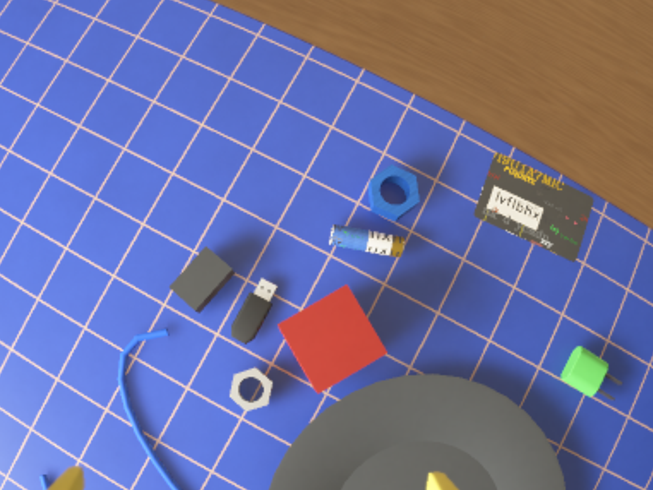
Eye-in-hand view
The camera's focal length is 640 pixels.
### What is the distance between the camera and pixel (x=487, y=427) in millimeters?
~415 millimetres.

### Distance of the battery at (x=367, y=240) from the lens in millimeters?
~432 millimetres.

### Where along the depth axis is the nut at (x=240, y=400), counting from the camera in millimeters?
~408 millimetres.

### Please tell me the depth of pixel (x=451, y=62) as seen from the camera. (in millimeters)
~1185 millimetres.

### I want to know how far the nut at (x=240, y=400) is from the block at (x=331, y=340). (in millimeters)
~77 millimetres.

